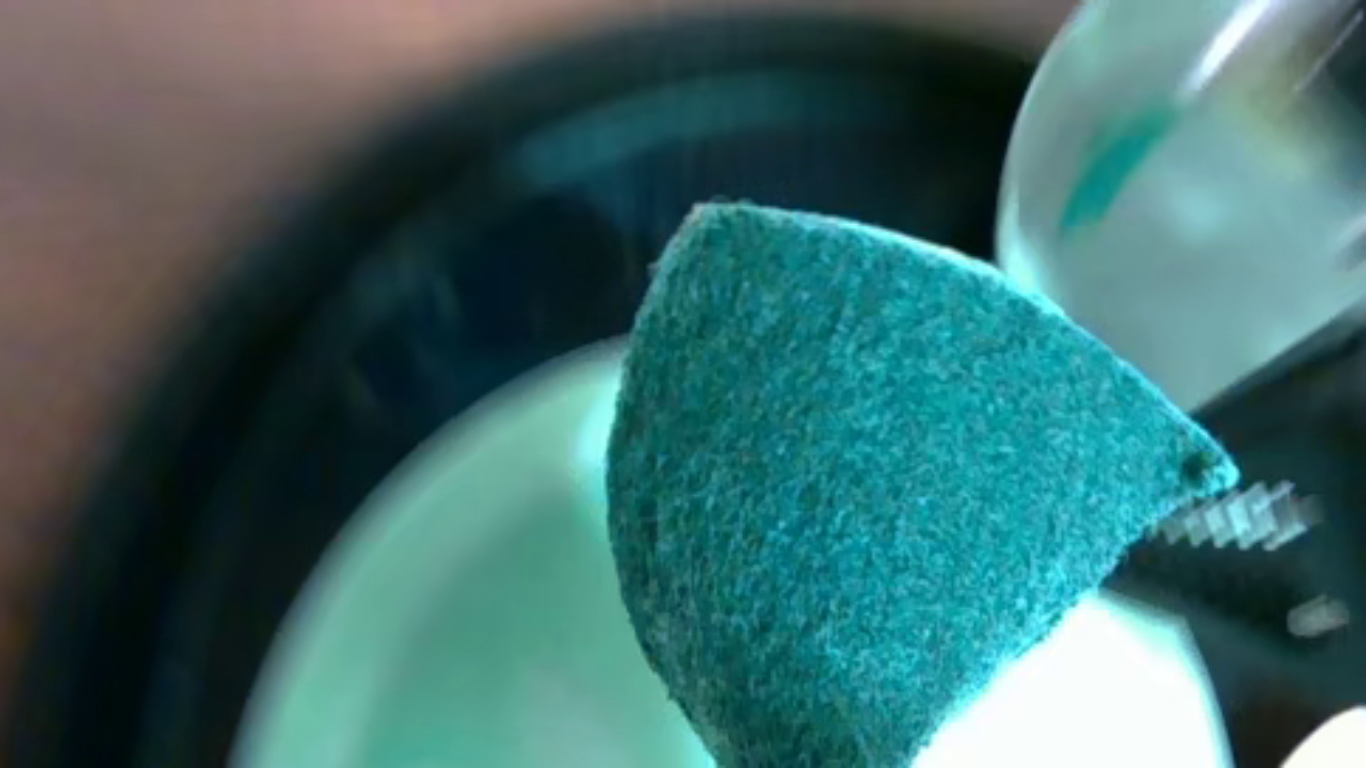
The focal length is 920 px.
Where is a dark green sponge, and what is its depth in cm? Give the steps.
Location: (901, 461)
Edge pixels: (648, 652), (1016, 294)
Span in pixels = sqrt((1016 - 648)^2 + (652 - 294)^2) = 513 px
True span ≈ 4.8 cm
Depth = focal length * true span / span in pixels = 920 * 4.8 / 513 = 8.6 cm
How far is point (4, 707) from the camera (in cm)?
14.0
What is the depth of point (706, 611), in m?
0.080
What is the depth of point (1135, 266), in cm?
24.7
